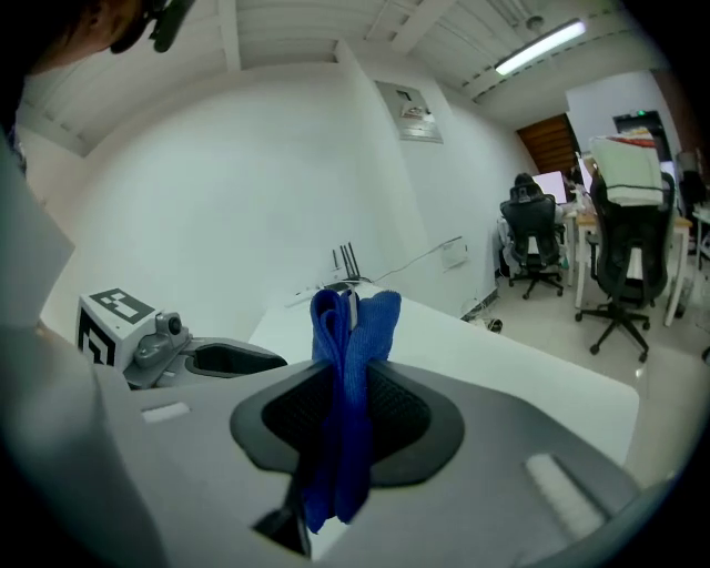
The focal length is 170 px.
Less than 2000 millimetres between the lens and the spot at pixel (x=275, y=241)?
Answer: Yes.
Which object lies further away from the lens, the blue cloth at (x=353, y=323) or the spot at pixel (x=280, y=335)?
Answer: The spot at pixel (x=280, y=335).
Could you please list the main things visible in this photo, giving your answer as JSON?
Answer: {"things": ["blue cloth", "gripper jaws", "white table", "office chairs", "desks", "monitor", "ceiling light", "device with upright black antennas", "white block with black-and-white markers"]}
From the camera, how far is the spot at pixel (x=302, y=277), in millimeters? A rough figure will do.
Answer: About 1038 millimetres.
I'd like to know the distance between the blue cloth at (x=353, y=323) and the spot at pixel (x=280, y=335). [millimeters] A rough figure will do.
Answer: About 563 millimetres.
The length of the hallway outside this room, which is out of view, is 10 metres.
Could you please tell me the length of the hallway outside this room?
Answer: The hallway outside this room is 10 metres long.
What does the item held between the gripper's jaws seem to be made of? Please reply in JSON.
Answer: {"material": "fabric"}
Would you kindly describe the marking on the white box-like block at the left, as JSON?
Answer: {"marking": "black-and-white square markers with blocky shapes"}
